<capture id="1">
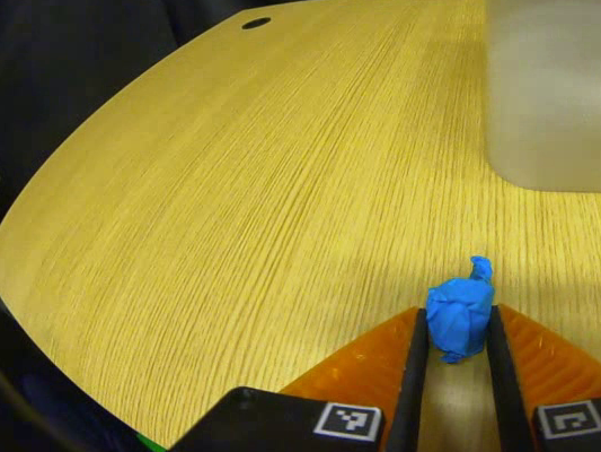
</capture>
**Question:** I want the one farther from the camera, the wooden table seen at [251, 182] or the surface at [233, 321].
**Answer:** wooden table seen at [251, 182]

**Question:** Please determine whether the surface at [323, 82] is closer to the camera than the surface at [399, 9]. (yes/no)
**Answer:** Yes.

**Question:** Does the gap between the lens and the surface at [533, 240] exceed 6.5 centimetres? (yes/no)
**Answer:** Yes.

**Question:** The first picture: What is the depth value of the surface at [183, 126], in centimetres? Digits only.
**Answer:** 33.9

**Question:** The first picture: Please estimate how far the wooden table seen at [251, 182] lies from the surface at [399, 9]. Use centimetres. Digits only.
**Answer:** 38.8

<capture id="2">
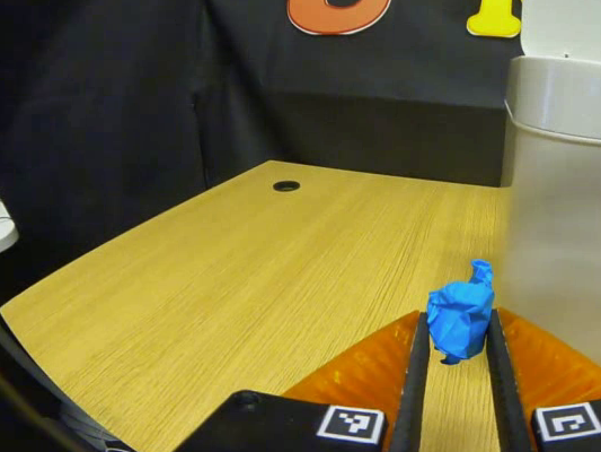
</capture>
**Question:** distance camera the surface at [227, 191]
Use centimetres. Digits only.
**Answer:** 68.9

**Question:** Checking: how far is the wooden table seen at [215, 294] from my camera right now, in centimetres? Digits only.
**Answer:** 40.7

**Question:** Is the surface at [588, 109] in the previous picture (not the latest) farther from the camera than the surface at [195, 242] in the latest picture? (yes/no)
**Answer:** No.

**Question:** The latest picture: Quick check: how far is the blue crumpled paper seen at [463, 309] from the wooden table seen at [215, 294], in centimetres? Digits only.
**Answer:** 32.5

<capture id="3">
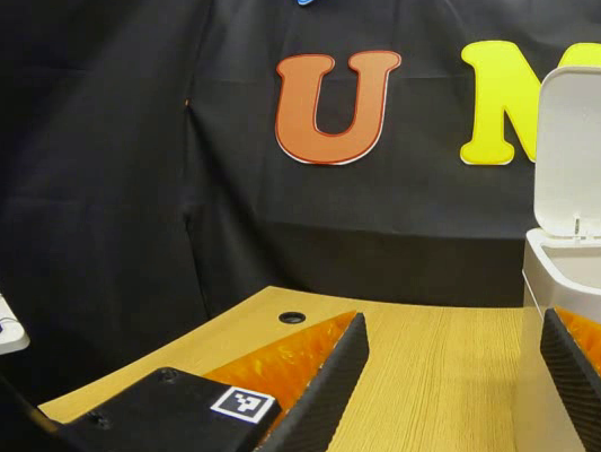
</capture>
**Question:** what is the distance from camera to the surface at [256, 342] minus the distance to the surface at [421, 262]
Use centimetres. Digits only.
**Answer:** -9.3

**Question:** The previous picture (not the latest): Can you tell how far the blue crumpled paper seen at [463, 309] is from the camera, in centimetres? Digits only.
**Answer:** 13.2

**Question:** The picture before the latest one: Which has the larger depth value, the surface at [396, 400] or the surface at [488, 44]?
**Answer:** surface at [488, 44]

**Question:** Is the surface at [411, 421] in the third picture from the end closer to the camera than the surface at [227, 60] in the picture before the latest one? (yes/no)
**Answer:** Yes.

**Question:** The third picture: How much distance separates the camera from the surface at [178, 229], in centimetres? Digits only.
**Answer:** 94.4

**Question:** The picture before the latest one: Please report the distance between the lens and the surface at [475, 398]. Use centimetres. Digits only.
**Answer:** 24.0

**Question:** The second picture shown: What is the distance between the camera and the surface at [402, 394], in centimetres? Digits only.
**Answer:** 9.2

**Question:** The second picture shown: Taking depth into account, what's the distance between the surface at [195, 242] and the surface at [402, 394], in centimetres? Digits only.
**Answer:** 46.3

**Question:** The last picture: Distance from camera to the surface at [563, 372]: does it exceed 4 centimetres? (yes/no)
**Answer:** Yes.

